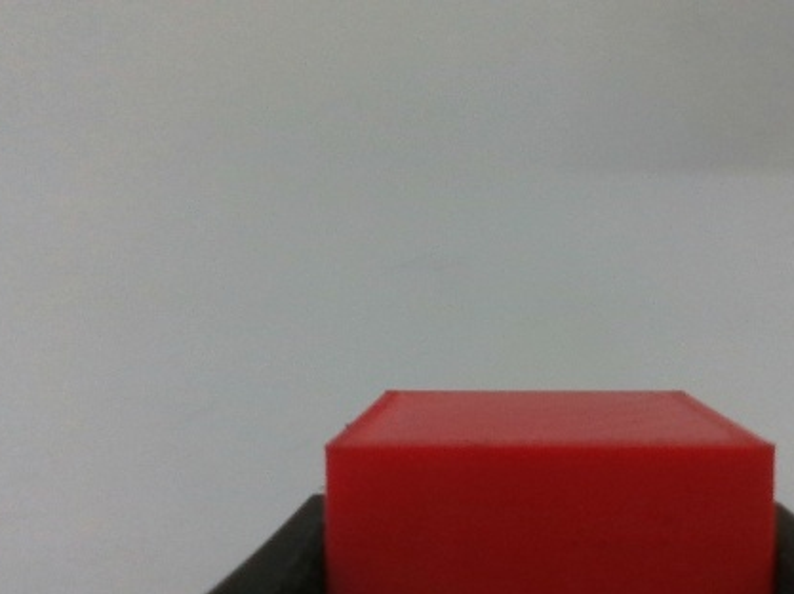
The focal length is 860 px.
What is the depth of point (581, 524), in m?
0.097
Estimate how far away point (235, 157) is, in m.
0.257
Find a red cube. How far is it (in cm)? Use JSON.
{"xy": [551, 516], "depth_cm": 9.7}
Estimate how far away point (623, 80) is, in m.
0.260
